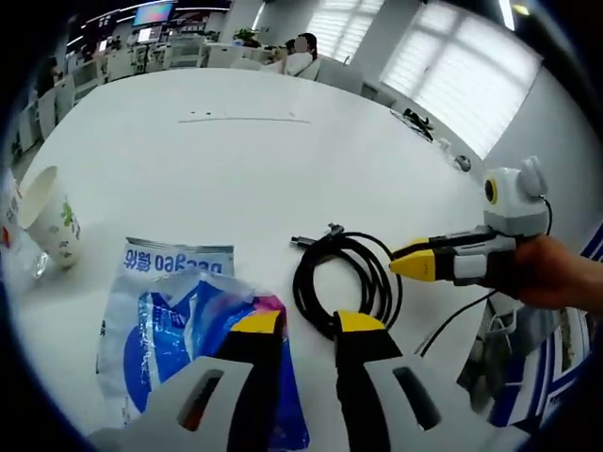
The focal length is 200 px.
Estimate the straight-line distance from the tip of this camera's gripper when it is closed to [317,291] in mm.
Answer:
60

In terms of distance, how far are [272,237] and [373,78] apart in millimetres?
3082

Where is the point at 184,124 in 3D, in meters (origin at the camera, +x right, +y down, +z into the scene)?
(-0.217, -0.176, 0.268)

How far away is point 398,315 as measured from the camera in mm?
193

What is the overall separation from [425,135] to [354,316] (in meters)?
1.58

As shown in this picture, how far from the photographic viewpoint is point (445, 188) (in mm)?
543

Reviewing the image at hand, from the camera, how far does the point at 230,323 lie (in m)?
0.12

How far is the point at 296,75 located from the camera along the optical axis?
1628mm

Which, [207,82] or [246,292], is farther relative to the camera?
[207,82]

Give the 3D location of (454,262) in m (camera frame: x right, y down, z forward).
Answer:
(0.133, 0.034, 0.142)

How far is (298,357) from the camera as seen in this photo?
13.7 centimetres

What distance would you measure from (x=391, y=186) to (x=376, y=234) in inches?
6.31

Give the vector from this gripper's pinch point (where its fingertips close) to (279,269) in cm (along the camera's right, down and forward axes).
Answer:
(-2.4, -0.9, 5.7)

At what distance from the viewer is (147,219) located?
0.15 meters

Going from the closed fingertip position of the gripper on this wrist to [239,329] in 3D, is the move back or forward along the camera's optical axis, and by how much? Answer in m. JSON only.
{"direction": "back", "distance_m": 0.046}

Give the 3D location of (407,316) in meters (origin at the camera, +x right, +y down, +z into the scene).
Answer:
(0.117, 0.109, 0.196)

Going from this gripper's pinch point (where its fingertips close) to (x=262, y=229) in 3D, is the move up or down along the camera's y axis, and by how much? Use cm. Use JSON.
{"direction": "up", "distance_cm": 4.6}

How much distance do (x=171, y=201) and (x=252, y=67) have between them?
2.20 metres

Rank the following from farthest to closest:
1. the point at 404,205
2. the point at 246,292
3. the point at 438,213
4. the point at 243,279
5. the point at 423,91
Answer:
the point at 423,91 > the point at 438,213 > the point at 404,205 > the point at 243,279 > the point at 246,292

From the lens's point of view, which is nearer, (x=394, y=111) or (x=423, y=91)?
(x=394, y=111)

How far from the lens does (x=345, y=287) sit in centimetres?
19.5

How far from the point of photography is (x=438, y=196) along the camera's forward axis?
0.47 m

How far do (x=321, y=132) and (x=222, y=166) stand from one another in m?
0.26

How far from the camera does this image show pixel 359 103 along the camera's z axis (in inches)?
34.64

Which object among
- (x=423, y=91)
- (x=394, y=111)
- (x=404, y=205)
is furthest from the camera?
(x=423, y=91)

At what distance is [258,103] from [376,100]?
2064mm

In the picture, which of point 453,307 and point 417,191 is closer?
point 453,307
